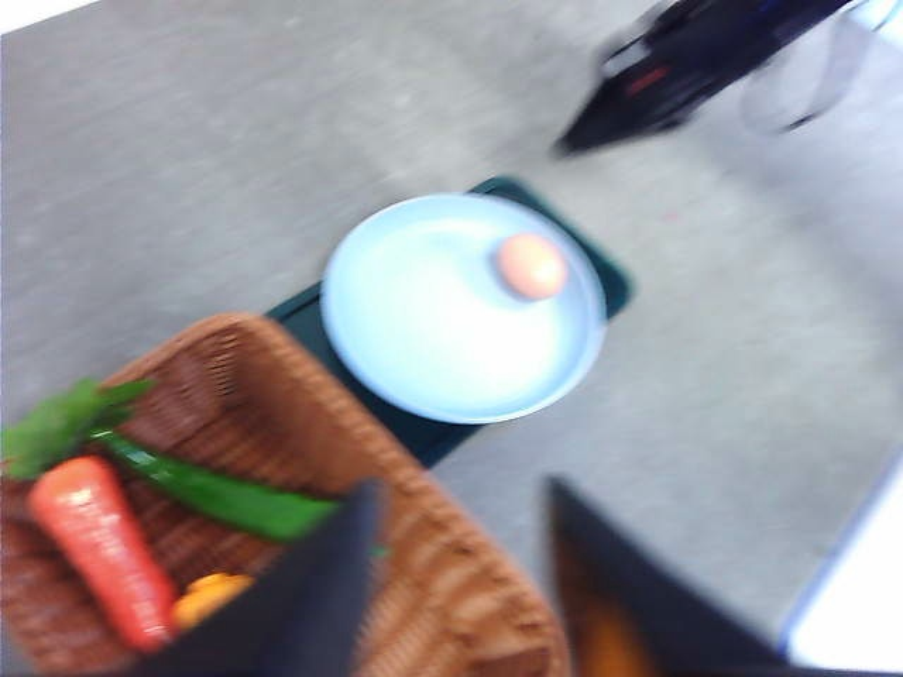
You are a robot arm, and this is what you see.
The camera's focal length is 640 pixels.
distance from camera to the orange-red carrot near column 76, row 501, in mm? 333
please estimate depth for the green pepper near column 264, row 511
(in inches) 14.5
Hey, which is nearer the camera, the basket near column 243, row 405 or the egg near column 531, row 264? basket
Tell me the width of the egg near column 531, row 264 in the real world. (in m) 0.059
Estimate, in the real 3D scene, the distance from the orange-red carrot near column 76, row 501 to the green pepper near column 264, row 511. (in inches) 3.7
